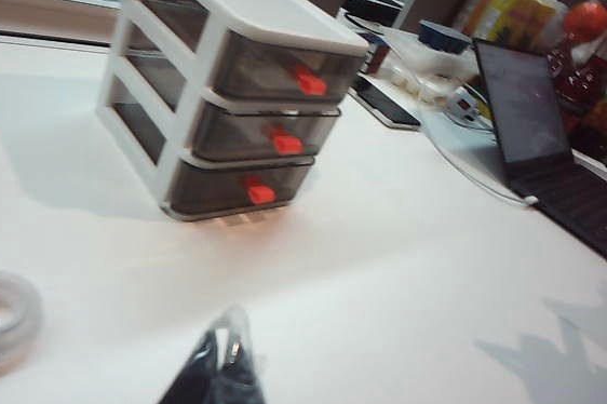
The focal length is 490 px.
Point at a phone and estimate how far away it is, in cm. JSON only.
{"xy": [392, 116], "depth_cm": 74.4}
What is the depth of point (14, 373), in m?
0.23
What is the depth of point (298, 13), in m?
0.38
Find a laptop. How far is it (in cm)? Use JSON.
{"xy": [543, 171], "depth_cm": 77.3}
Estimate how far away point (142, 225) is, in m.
0.35
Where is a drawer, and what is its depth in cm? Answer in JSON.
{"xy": [229, 135], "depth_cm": 34.5}
